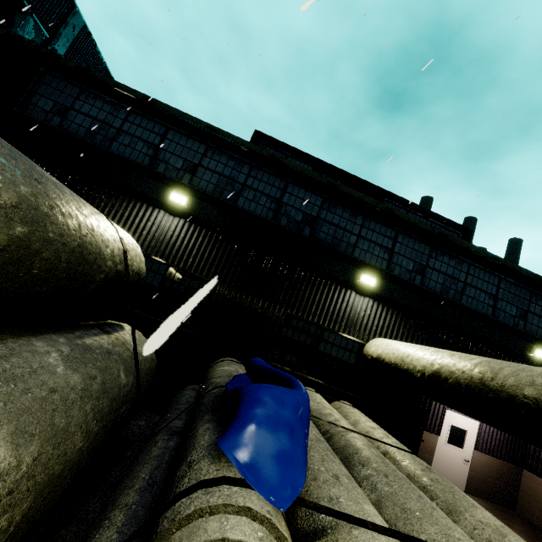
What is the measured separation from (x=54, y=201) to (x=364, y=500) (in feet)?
13.8

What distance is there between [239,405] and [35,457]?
1.61 metres

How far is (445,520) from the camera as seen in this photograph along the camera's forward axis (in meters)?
2.71

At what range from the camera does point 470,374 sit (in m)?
4.46

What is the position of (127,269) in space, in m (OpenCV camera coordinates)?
(-2.41, -0.02, 4.56)

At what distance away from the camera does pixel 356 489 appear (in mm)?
2643

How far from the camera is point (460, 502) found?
348 cm

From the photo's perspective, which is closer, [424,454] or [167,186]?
[167,186]

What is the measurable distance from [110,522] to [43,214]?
9.56ft

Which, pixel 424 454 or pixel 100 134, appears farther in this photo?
pixel 424 454

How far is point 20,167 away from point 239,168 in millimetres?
6311

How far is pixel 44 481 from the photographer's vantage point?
7.06 ft

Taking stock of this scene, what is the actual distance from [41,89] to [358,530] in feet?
38.0

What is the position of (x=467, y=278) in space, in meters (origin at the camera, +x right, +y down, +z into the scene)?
(6.46, 0.24, 8.89)

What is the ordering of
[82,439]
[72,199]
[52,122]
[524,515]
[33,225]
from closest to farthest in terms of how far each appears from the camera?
[33,225] < [82,439] < [72,199] < [52,122] < [524,515]

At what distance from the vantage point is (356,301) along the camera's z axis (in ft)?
26.4

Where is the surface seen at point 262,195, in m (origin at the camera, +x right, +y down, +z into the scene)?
(-0.27, -2.30, 8.23)

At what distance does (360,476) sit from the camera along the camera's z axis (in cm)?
349

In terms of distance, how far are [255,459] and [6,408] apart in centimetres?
187

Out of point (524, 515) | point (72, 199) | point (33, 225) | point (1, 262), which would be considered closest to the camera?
point (1, 262)

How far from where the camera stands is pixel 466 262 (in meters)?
8.96

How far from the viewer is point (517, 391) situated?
3703mm

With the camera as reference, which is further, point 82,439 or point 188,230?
point 188,230
